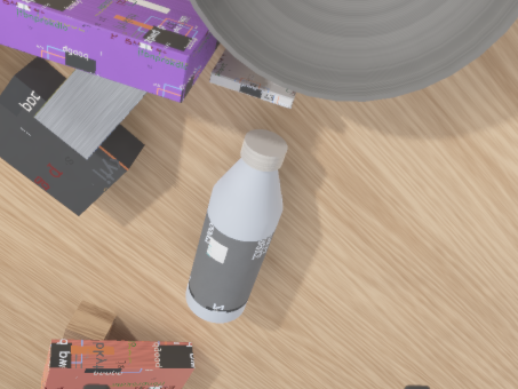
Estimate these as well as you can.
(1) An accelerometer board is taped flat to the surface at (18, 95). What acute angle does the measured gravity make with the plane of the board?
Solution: 90°.
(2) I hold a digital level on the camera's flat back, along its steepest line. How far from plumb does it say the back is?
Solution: 50°.
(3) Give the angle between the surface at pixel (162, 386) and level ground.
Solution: 24°.
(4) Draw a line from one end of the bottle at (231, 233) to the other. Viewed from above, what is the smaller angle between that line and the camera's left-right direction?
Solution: 75°.
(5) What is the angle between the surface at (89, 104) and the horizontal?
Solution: 32°.
